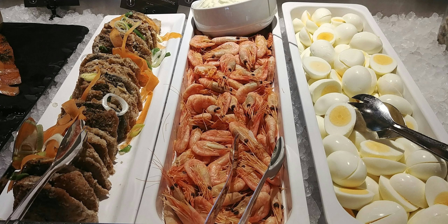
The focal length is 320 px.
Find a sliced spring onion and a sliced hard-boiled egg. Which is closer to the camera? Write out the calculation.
Sliced spring onion: pixel (120, 100), depth ≈ 47.3 cm
Sliced hard-boiled egg: pixel (383, 166), depth ≈ 37.7 cm
Comparison: 37.7 < 47.3
Closer to the camera: sliced hard-boiled egg
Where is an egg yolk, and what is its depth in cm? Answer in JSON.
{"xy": [354, 191], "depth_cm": 36.6}
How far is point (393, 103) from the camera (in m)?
0.45
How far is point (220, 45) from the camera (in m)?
0.65
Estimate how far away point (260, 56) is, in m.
0.61
